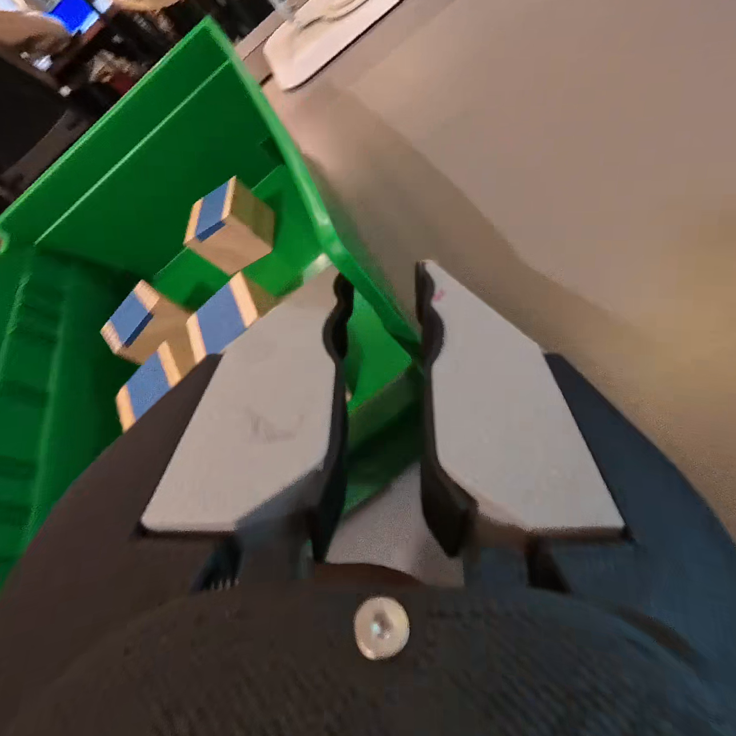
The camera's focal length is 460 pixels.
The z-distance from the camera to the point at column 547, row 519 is 2.6 in.
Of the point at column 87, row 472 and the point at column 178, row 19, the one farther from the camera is the point at column 178, row 19.
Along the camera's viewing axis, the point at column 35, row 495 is 8.8 in out.
